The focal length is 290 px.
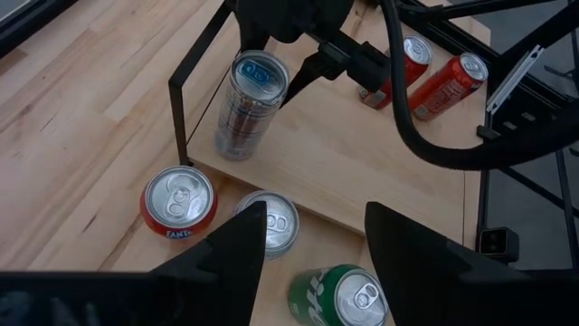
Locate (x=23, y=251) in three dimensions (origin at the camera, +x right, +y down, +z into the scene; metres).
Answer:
(-0.274, 0.087, 0.296)

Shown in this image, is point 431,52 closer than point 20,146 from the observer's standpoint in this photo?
No

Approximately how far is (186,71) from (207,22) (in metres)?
0.308

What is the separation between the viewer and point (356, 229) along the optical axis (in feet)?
1.246

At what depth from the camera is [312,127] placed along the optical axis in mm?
415

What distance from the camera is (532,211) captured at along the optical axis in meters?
1.856

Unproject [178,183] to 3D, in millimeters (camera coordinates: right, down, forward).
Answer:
(-97, 15, 252)

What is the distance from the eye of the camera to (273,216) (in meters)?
0.269

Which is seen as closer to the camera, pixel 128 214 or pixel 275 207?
pixel 275 207

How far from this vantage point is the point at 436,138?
55.2 cm

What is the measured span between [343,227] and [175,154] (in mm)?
250

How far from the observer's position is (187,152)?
1.125 feet

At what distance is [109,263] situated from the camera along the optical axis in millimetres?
315

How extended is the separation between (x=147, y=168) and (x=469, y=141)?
0.580m

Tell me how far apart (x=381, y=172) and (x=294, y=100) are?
0.537 ft

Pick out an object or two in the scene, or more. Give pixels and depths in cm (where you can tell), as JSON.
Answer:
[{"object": "black wire rail", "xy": [178, 110]}, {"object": "orange can", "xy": [177, 201], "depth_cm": 24.6}, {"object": "silver can", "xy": [270, 222]}]

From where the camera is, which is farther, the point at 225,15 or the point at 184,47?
the point at 184,47

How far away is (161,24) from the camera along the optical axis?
450mm
